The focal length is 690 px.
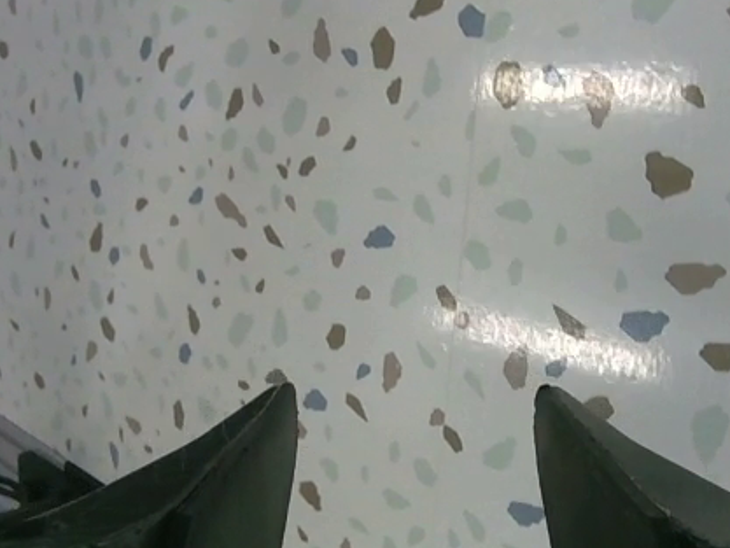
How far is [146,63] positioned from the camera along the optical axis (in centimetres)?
45.9

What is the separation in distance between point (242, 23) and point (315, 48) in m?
0.060

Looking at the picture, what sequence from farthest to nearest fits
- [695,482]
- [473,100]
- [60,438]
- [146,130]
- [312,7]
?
[60,438], [146,130], [312,7], [473,100], [695,482]

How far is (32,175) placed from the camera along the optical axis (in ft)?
1.901

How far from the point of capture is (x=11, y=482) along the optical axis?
62.2cm

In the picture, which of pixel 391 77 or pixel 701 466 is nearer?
pixel 701 466

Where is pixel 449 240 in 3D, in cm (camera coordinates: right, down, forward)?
(3.9, -1.5, 31.4)

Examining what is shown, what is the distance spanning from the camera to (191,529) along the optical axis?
0.080 metres

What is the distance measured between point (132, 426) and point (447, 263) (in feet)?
1.027

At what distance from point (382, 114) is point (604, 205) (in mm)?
120

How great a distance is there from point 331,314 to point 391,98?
115 mm

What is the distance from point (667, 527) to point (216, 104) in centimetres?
38.6

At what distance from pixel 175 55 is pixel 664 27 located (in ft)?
0.975

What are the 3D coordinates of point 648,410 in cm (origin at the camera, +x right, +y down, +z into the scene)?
(11.0, 5.3, 25.7)

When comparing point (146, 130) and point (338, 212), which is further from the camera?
point (146, 130)

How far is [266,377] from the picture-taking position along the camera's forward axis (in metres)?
0.408

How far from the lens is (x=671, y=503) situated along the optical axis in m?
0.078

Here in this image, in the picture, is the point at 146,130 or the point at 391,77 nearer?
the point at 391,77

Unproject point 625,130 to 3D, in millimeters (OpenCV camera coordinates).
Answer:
(98, -54, 255)

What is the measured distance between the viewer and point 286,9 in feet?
1.211

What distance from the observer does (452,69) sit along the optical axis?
30.5 cm

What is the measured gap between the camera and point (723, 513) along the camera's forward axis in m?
0.074

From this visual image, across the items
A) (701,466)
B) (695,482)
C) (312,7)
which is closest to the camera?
(695,482)
